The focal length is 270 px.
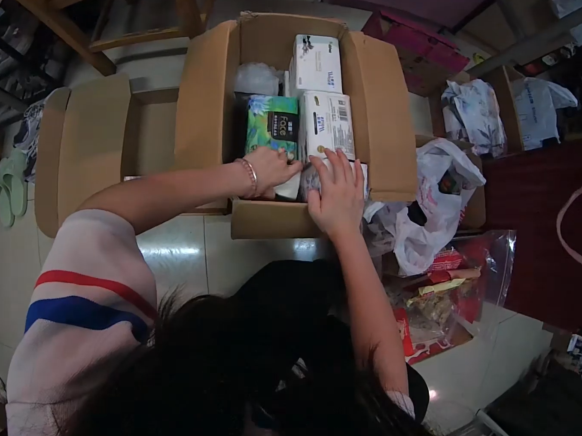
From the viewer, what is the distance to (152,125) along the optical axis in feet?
1.92

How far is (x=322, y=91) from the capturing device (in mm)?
451

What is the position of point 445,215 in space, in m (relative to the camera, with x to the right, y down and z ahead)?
(0.349, -0.006, 0.524)

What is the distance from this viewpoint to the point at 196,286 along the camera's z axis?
25.30 inches

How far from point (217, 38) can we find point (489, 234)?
69.1 centimetres

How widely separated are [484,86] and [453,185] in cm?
36.7

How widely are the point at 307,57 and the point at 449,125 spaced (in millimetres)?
486

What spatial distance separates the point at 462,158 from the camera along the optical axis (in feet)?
1.45

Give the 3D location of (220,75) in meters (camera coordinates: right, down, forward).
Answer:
(-0.112, -0.234, 0.377)

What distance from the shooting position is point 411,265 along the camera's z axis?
0.42m

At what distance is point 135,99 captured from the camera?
0.54 m

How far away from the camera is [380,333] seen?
0.867 feet

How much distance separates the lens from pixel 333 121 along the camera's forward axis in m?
0.45

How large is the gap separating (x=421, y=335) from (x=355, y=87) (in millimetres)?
564

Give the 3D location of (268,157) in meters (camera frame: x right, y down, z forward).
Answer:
(-0.033, -0.093, 0.400)

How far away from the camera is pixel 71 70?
0.51 m
